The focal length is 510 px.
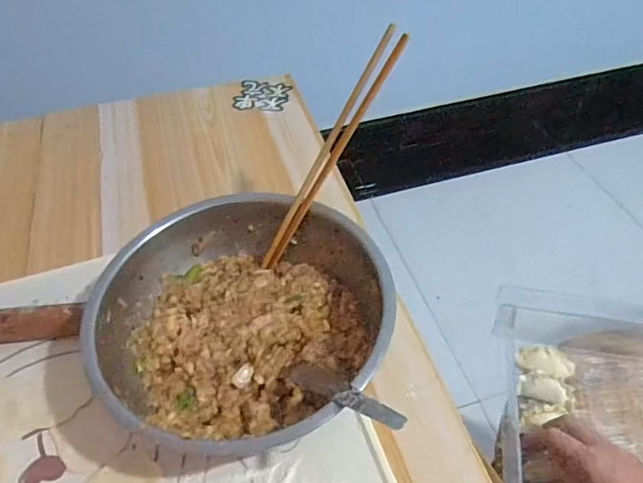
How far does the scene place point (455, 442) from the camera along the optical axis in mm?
395

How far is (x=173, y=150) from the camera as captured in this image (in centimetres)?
64.9

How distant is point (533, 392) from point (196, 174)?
1.448 feet

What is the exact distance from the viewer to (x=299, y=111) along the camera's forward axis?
0.714m

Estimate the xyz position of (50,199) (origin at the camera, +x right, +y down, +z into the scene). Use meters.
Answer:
(-0.315, -0.049, 0.603)

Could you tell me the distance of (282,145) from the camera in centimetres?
66.0

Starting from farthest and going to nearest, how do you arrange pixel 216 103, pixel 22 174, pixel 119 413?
pixel 216 103, pixel 22 174, pixel 119 413

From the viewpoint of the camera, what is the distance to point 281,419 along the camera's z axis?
0.395 meters

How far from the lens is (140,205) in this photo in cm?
58.8

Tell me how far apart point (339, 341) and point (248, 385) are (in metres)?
0.083

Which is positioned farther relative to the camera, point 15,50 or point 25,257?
point 15,50

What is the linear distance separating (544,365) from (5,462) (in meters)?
0.487

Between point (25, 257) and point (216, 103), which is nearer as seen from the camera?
point (25, 257)

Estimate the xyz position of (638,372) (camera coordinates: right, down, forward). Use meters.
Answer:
(0.330, 0.136, 0.529)

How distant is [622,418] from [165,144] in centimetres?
59.6

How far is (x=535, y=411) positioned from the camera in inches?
19.04

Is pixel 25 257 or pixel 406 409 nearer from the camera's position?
pixel 406 409

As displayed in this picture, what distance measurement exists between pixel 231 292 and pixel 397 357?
0.508 feet

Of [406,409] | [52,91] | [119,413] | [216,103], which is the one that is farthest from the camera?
[52,91]

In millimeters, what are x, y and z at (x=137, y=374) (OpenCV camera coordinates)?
(-148, 107, 415)

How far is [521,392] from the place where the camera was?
0.507 m

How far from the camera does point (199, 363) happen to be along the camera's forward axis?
42.3 cm

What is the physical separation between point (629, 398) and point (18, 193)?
70.7 cm
